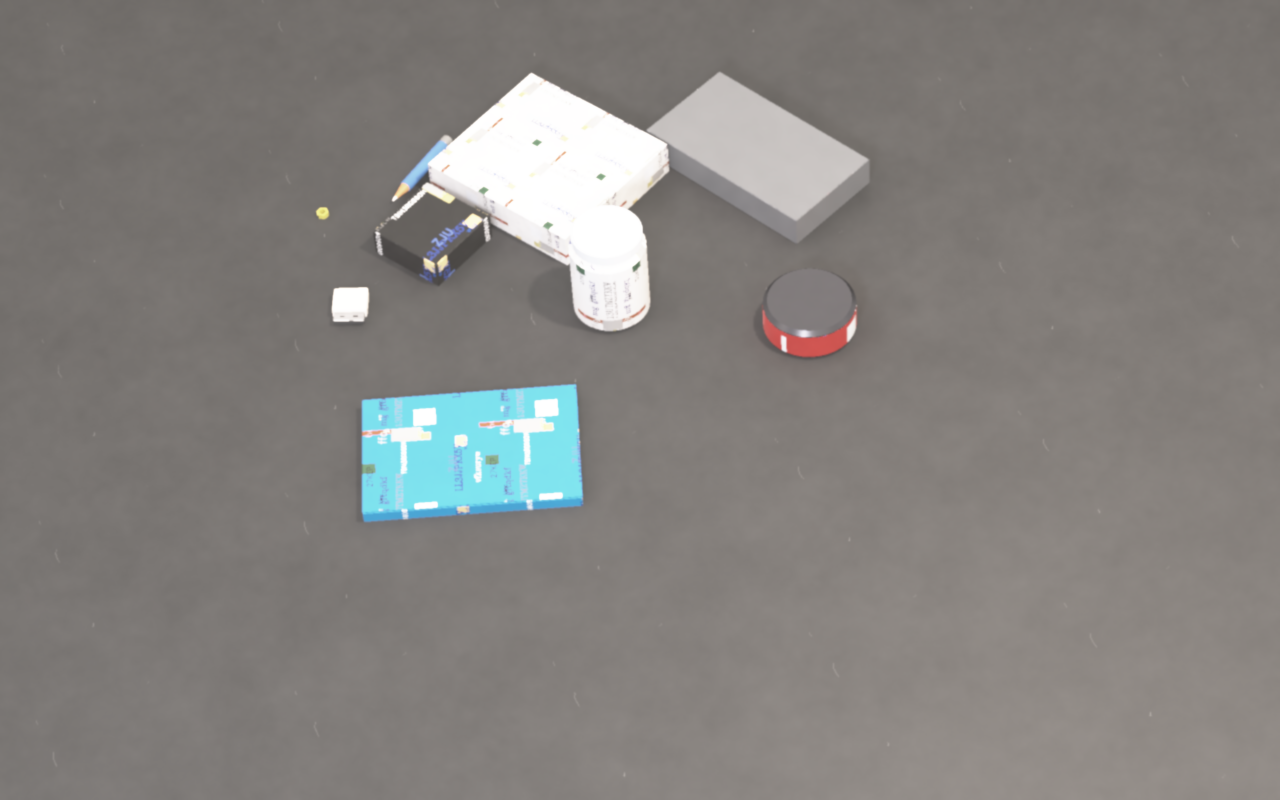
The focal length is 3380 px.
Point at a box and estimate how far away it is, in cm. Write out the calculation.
Location: (547, 164)
Edge pixels: (473, 125), (626, 209)
Span in pixels = sqrt((626 - 473)^2 + (209 - 125)^2) = 175 px
Real span: about 17.5 cm
Depth = focal length * real span / span in pixels = 3380 * 17.5 / 175 = 338.0 cm
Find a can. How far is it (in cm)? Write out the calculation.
Location: (809, 312)
Edge pixels: (763, 312), (856, 312)
Span in pixels = 856 - 763 = 93 px
Real span: about 8.4 cm
Depth = focal length * real span / span in pixels = 3380 * 8.4 / 93 = 305.3 cm
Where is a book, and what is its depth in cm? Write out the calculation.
Location: (471, 453)
Edge pixels: (363, 461), (579, 445)
Span in pixels = sqrt((579 - 363)^2 + (461 - 445)^2) = 217 px
Real span: about 19.2 cm
Depth = focal length * real span / span in pixels = 3380 * 19.2 / 217 = 299.1 cm
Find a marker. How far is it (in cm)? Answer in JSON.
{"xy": [422, 167], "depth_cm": 322.9}
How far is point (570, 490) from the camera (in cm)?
295.3
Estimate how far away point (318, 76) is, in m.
3.335
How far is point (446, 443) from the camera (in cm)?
299.6
